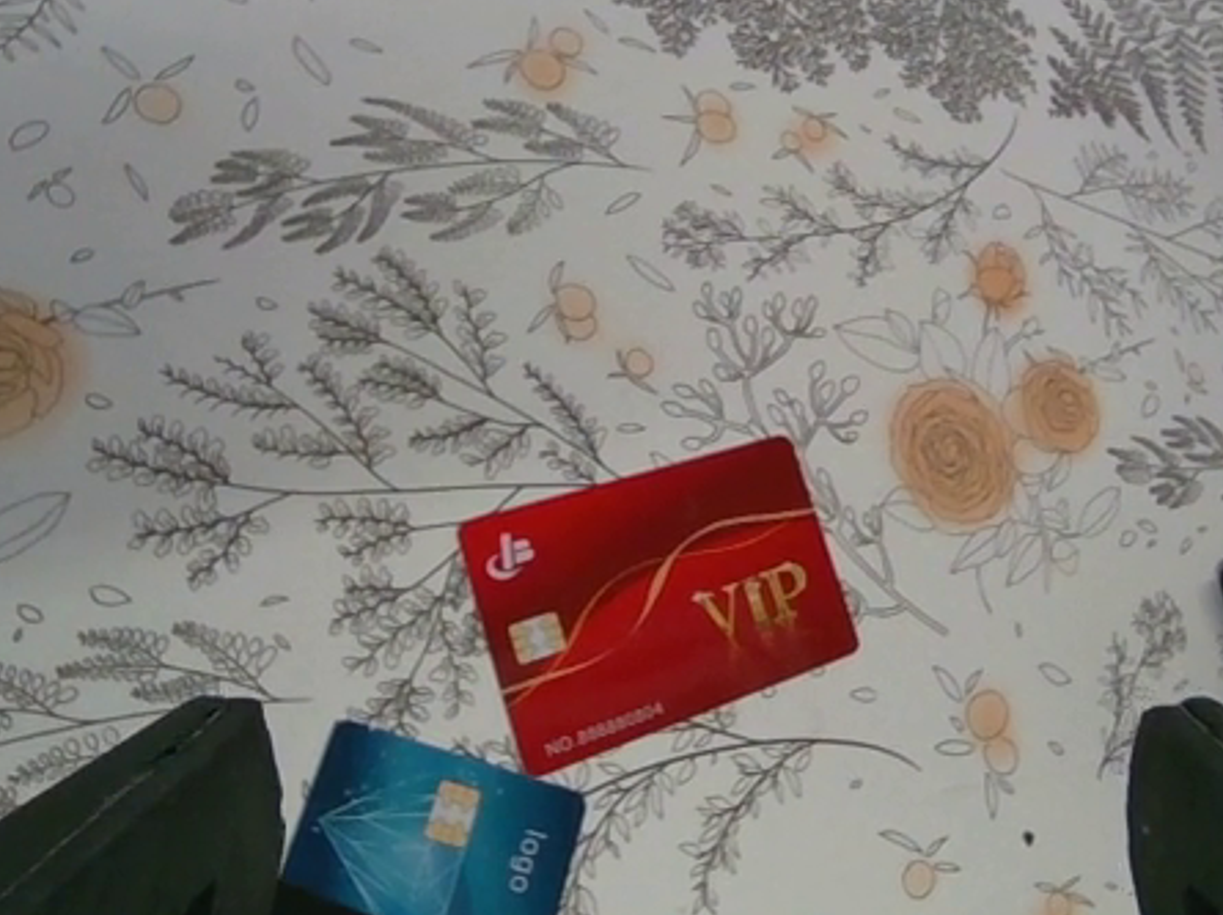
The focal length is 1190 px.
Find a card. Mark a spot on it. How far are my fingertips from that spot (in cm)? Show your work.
Where the fingertips would meet: at (709, 762), depth ≈ 9.5 cm
Card: at (652, 583), depth ≈ 26.3 cm
Ahead = object depth - fingertip depth = 26.3 - 9.5 = 16.8 cm
Right of the fingertips ≈ -0.9 cm
Down from the fingertips ≈ 2.1 cm
Straight-line distance = √(ahead² + right² + down²) = √(16.8² + (-0.9)² + 2.1²) = 17.0 cm
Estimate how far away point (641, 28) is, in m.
0.309
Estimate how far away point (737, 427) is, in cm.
28.5
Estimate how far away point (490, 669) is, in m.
0.243
